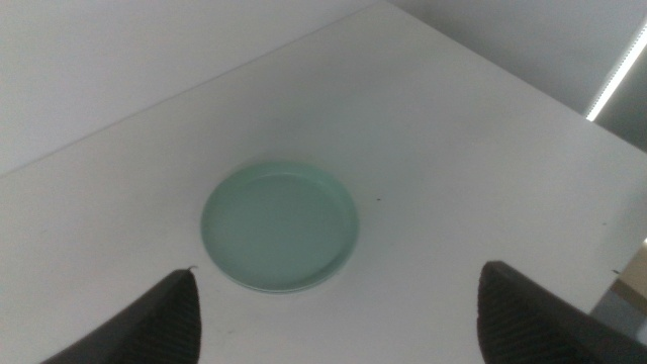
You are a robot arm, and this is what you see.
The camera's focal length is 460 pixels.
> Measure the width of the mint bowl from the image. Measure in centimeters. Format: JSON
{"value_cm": 18.7}
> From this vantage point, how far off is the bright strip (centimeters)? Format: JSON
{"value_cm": 75.1}
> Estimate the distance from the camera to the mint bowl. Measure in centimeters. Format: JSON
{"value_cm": 55.3}
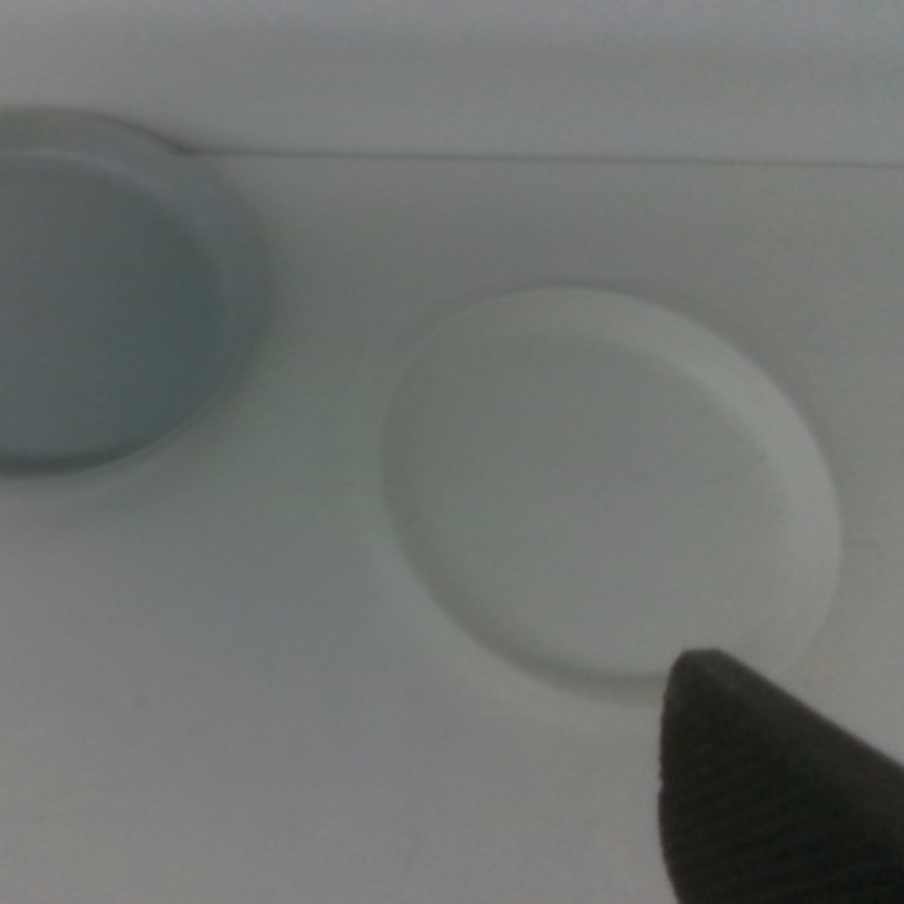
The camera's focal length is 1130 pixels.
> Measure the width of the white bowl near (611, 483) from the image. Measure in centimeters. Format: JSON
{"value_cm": 18.6}
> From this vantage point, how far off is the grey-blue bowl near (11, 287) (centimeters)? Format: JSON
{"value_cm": 48.5}
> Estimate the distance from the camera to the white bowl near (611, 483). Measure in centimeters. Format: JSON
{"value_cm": 46.7}
